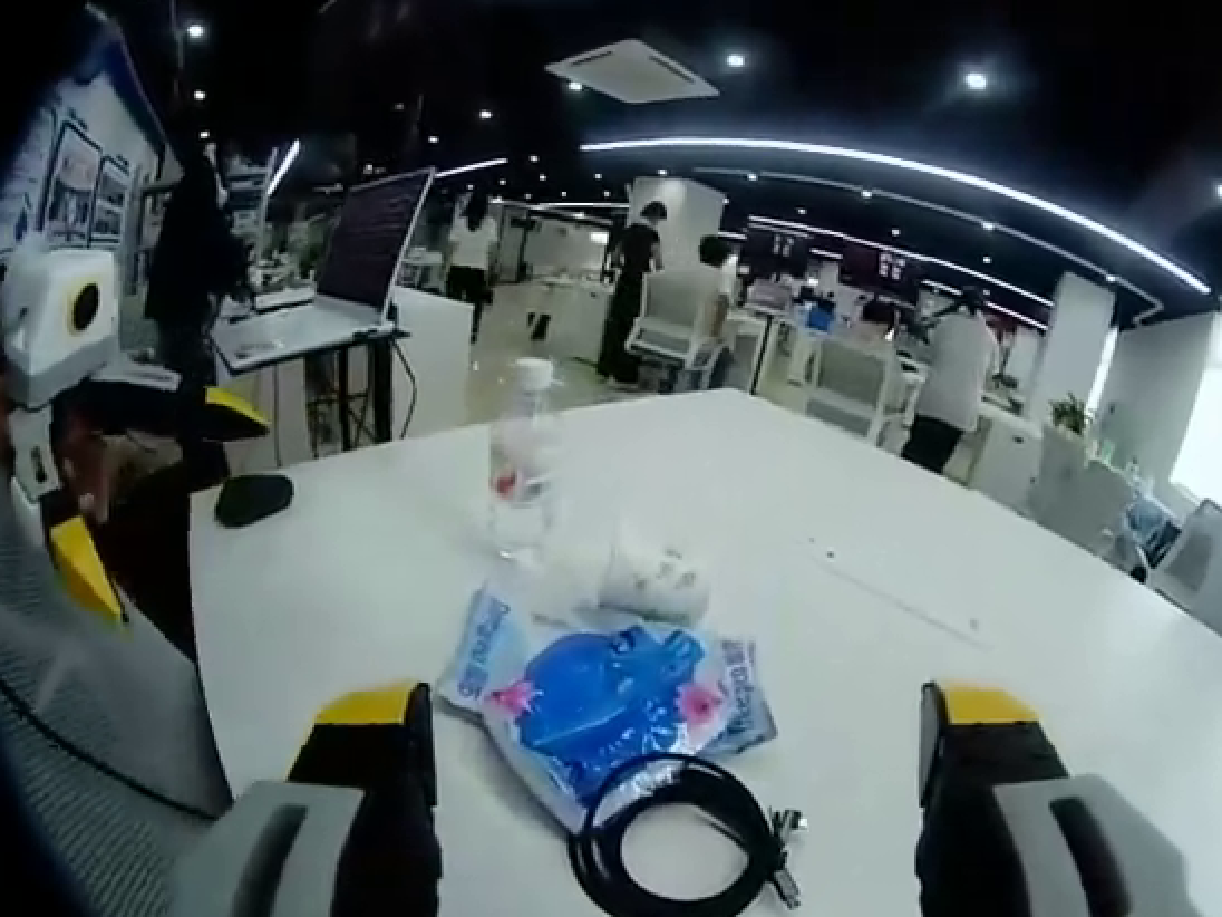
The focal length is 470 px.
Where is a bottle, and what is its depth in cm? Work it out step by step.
Location: (522, 494)
Edge pixels: (492, 457), (557, 459)
Size in pixels = √((557 − 492)² + (459 − 457)²) = 65 px
Real size ≈ 5.5 cm
Distance from the camera = focal length × real size / size in pixels = 470 × 5.5 / 65 = 39.8 cm
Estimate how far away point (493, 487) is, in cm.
38.3
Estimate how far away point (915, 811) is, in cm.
23.6
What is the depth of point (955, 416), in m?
2.33
